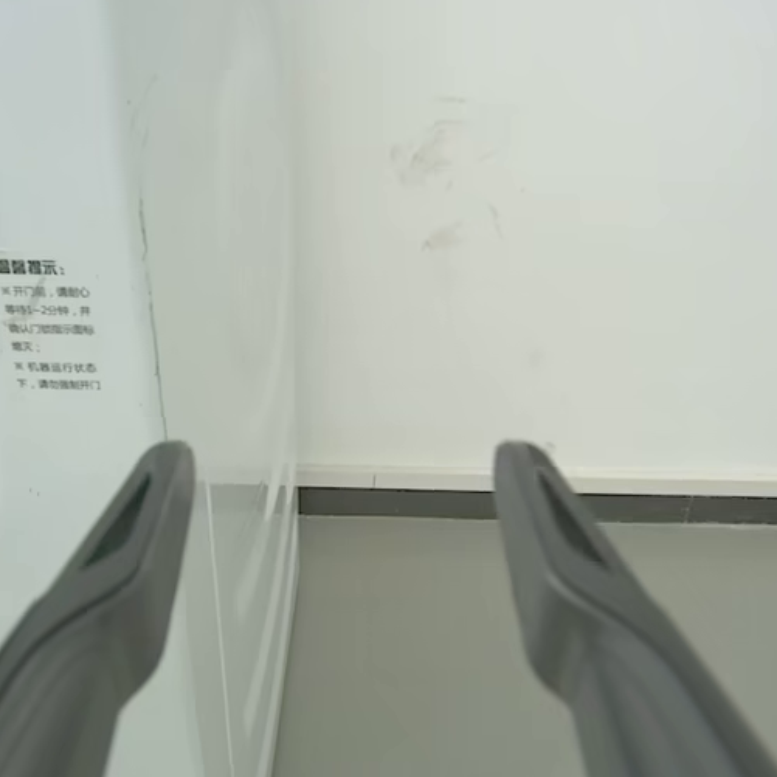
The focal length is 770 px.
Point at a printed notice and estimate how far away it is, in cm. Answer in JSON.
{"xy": [48, 292], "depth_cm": 25.2}
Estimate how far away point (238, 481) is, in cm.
43.4
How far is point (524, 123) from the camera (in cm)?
80.7
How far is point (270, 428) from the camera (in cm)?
59.5
